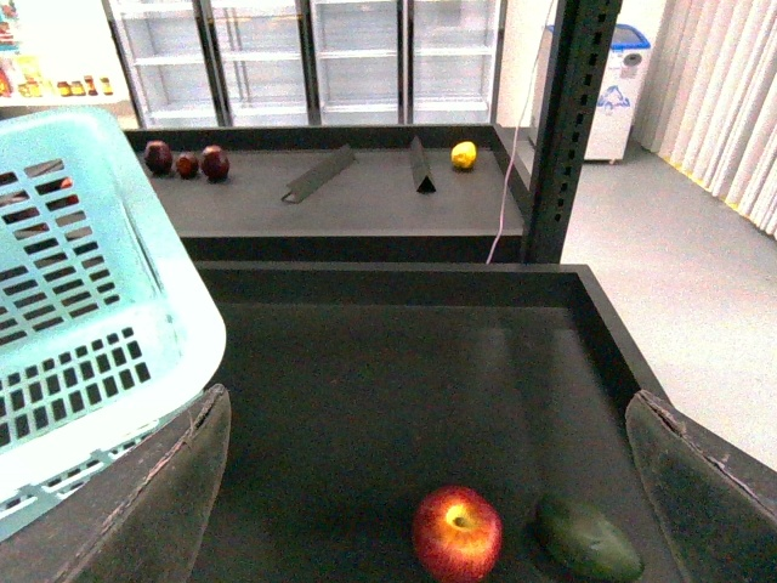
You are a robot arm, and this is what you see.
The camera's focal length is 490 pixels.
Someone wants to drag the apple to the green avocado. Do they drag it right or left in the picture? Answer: right
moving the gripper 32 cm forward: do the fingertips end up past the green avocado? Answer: yes
